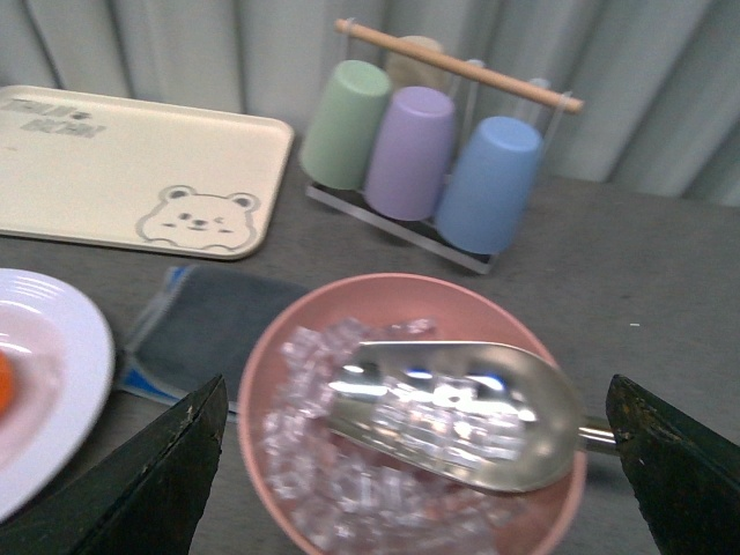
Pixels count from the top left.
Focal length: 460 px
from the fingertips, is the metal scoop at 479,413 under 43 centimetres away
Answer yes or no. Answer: yes
